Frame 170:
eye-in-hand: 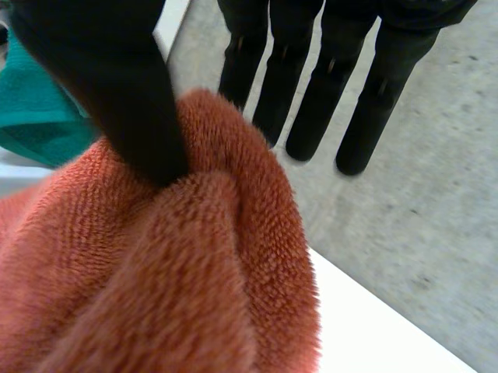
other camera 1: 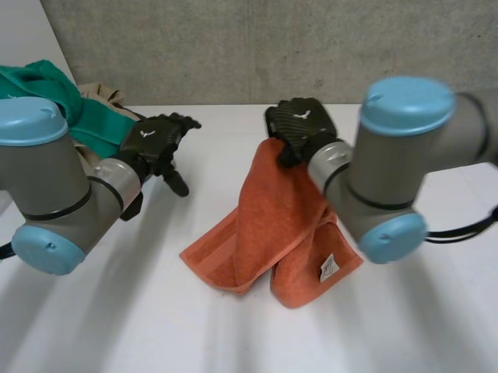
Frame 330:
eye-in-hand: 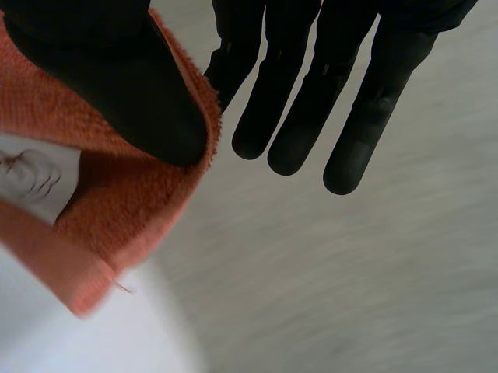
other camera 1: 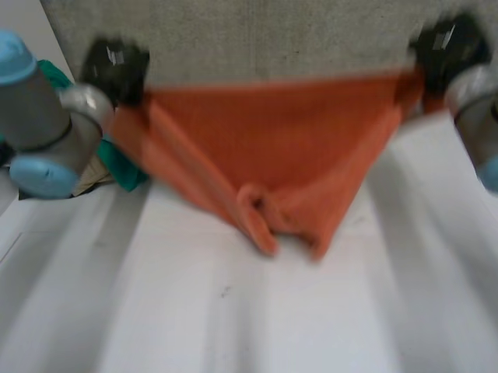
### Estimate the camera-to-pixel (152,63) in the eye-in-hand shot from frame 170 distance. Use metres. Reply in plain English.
It's roughly 0.060 m from the lens.

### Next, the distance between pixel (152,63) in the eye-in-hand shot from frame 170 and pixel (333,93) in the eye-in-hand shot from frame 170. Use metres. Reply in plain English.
About 0.092 m apart.

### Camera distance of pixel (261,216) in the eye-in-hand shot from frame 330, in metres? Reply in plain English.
About 0.582 m from the camera.

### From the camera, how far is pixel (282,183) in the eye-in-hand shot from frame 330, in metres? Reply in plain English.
I'd say 0.569 m.

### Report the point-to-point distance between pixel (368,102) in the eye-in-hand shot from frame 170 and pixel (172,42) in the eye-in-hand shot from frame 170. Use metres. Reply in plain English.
Estimated: 0.824 m.

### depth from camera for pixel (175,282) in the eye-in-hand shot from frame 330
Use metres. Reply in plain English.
It's about 0.620 m away.

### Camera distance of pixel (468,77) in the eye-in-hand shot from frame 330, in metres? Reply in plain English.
Somewhere near 0.502 m.

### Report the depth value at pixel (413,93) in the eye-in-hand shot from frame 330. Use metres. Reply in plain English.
Roughly 0.518 m from the viewpoint.

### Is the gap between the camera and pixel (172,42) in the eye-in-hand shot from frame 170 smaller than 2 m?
yep

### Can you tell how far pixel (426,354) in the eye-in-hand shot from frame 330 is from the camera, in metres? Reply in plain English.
Roughly 0.564 m.

